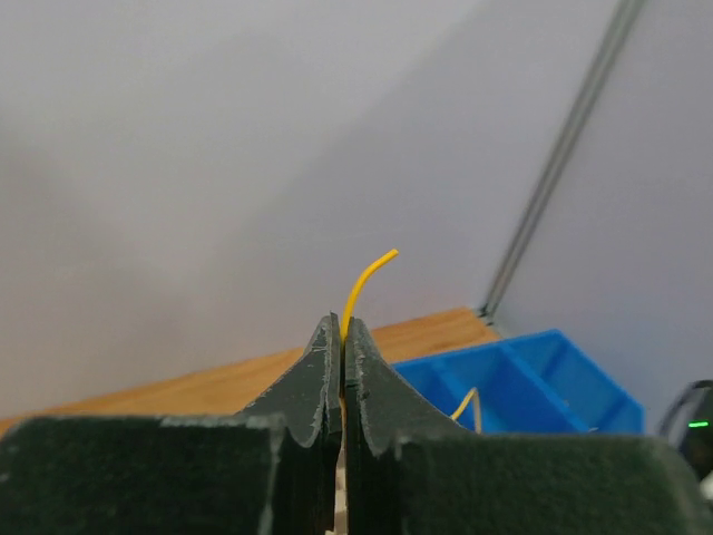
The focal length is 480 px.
Does the surface at (457, 186) fall at a range of less than 200 centimeters from the camera? (Y/N) Y
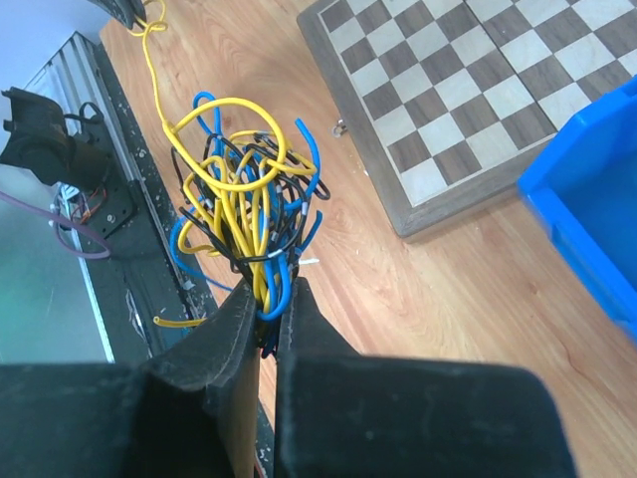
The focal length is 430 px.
Does the surface at (20, 244) fall at a range of less than 30 centimeters from the camera? (Y/N) N
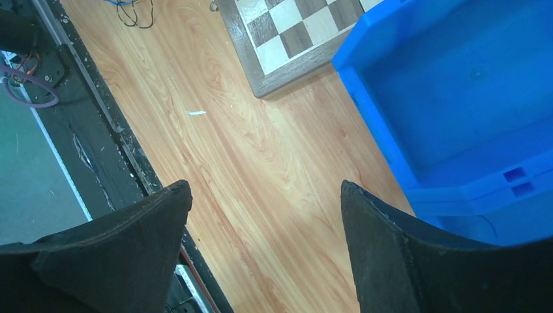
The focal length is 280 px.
Does the surface at (246, 96) fall at a range of less than 10 centimeters from the camera? (Y/N) N
